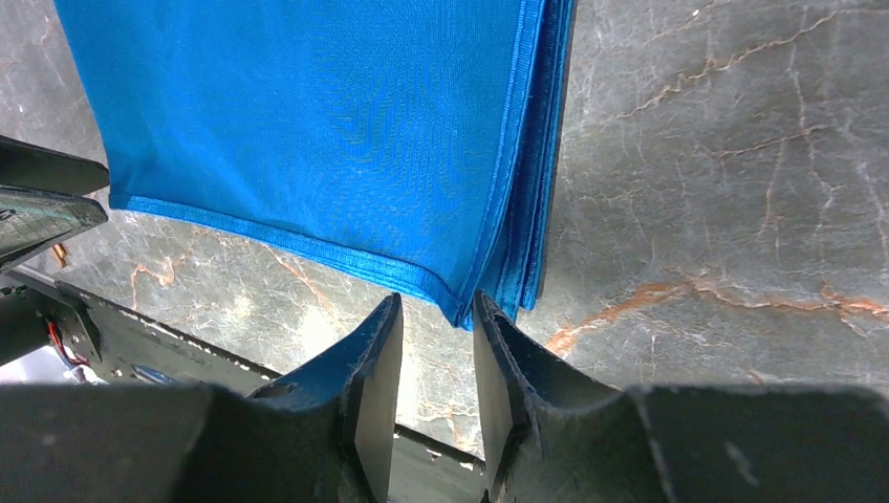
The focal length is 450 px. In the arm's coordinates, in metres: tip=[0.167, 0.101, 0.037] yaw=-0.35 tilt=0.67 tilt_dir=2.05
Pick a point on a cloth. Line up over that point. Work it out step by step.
Cloth: at (331, 128)
Going straight down, the gripper lands at: (471, 273)
Gap right in the picture ~ -0.065 m
Gap up in the picture ~ 0.045 m
Picture right, in the arm's axes = (cos(yaw), sin(yaw)) = (cos(-0.35), sin(-0.35)) = (0.939, -0.343)
Picture up, in the arm's axes = (-sin(yaw), cos(yaw)) = (0.343, 0.939)
Move = gap right * picture right + gap up * picture up = -0.065 * (0.939, -0.343) + 0.045 * (0.343, 0.939) = (-0.046, 0.065) m
New position = tip + move = (0.167, 0.101) + (-0.046, 0.065) = (0.121, 0.166) m
Distance to move = sqrt((-0.046)**2 + 0.065**2) = 0.080 m
Already lined up (within 0.02 m)? 0.080 >= 0.02, so no
